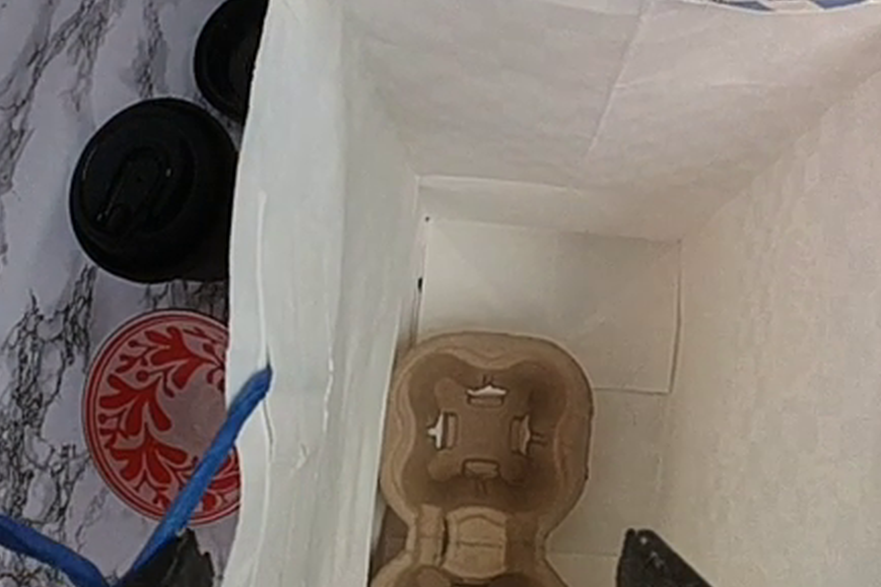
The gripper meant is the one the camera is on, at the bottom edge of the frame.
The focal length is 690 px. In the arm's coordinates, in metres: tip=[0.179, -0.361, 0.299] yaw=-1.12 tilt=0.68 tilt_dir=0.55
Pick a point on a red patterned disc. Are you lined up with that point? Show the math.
Red patterned disc: at (153, 405)
Where the gripper would land if lowered straight down: (461, 436)
Error right in the image ~ -0.179 m
Error up in the image ~ 0.016 m
Image right, in the arm's axes = (cos(yaw), sin(yaw)) = (cos(-1.12), sin(-1.12)) = (0.436, -0.900)
Image up, in the arm's axes = (-sin(yaw), cos(yaw)) = (0.900, 0.436)
Move = error right * image right + error up * image up = -0.179 * (0.436, -0.900) + 0.016 * (0.900, 0.436) = (-0.064, 0.168) m
Goal = tip + move = (0.179, -0.361) + (-0.064, 0.168) = (0.115, -0.193) m
Length of the move = sqrt((-0.064)**2 + 0.168**2) = 0.180 m
Lined up (within 0.02 m)? 0.180 >= 0.02, so no
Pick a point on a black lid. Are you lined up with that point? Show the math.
Black lid: at (153, 183)
Where the gripper would land if lowered straight down: (461, 436)
Error right in the image ~ -0.131 m
Error up in the image ~ 0.118 m
Image right, in the arm's axes = (cos(yaw), sin(yaw)) = (cos(-1.12), sin(-1.12)) = (0.436, -0.900)
Image up, in the arm's axes = (-sin(yaw), cos(yaw)) = (0.900, 0.436)
Move = error right * image right + error up * image up = -0.131 * (0.436, -0.900) + 0.118 * (0.900, 0.436) = (0.049, 0.169) m
Goal = tip + move = (0.179, -0.361) + (0.049, 0.169) = (0.228, -0.192) m
Length of the move = sqrt(0.049**2 + 0.169**2) = 0.176 m
Lined up (within 0.02 m)? 0.176 >= 0.02, so no
